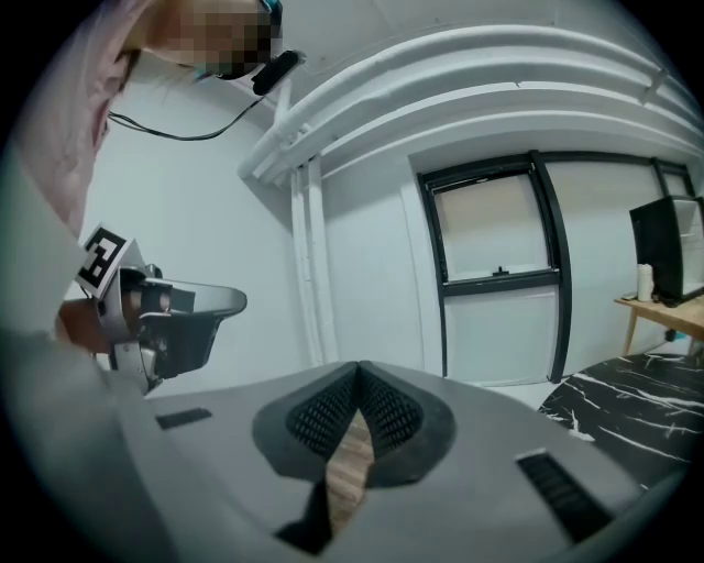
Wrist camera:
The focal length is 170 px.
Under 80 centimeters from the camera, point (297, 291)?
no
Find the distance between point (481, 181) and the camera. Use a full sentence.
From the lens, point (481, 181) is about 91.1 centimeters away.
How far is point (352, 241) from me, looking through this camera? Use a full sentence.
The depth of point (352, 241) is 114.0 centimeters.
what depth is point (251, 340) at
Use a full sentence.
Point (251, 340) lies at roughly 101.8 centimeters from the camera.
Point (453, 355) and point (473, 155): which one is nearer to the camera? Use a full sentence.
Of point (453, 355) and point (473, 155), the lower depth value goes to point (473, 155).
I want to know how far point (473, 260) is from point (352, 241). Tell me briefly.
Straight-line distance, point (473, 260) to point (352, 241): 86.4 centimeters.
